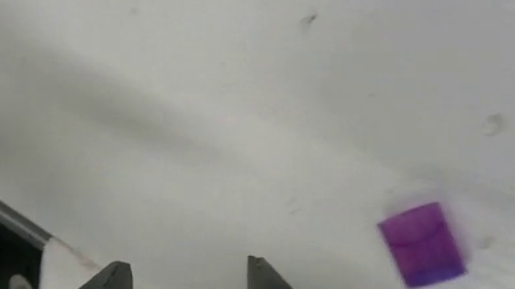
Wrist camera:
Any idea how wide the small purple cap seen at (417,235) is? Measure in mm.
About 27 mm.
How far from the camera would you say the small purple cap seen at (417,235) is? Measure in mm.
About 217 mm.
